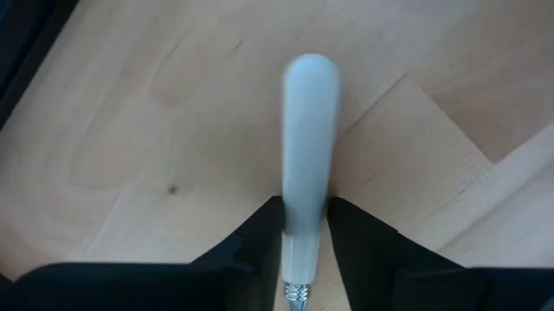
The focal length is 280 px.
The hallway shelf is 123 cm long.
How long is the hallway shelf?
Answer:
123 cm
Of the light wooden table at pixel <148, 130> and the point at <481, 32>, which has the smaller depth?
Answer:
point at <481, 32>
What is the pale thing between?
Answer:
It is between the two black gripper fingers.
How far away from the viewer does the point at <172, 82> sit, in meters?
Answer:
0.105
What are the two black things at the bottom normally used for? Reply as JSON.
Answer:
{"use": "gripping objects"}
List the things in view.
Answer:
white handle with silver metal end, black gripper fingers, wooden surface, dark object in corner
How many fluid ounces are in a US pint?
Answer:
There are 16 US fluid ounces in a US pint.
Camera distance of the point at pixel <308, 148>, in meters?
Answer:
0.096
